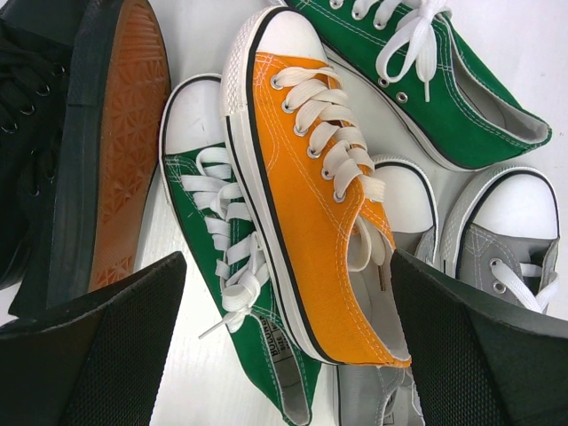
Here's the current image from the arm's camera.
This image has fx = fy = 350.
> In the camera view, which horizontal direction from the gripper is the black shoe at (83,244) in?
left
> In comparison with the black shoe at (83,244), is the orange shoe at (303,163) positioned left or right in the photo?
right
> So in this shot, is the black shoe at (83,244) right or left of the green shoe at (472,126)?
left
